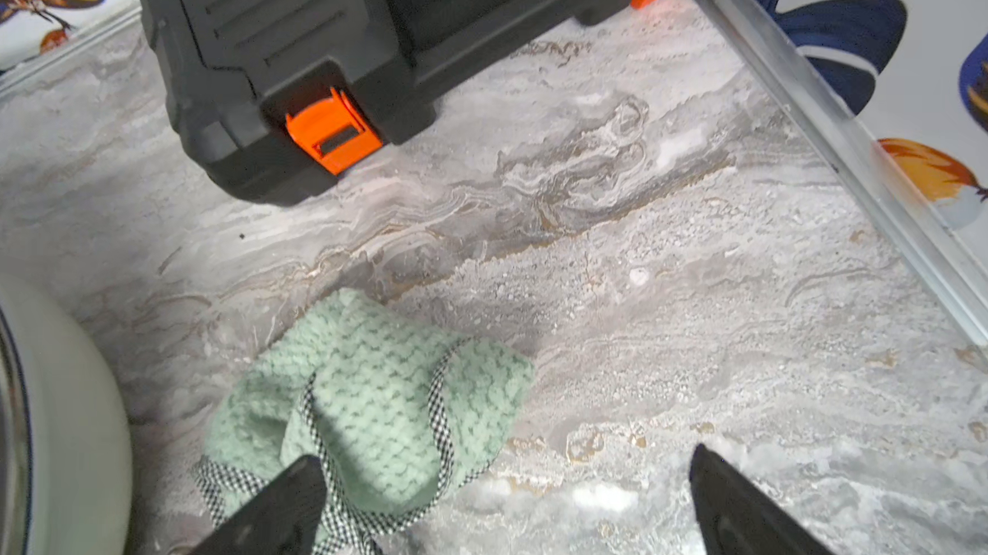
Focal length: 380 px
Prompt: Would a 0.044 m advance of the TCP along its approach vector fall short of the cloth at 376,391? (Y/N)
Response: Y

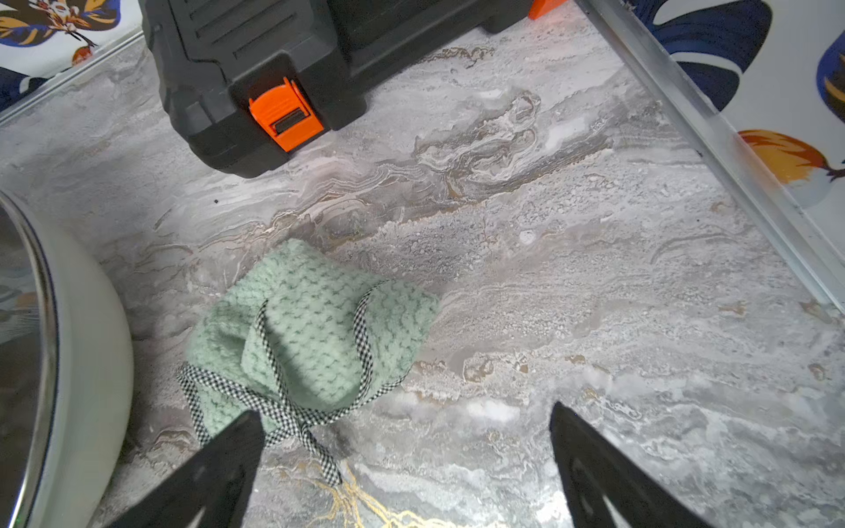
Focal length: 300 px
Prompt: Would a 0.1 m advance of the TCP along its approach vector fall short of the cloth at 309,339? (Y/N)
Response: N

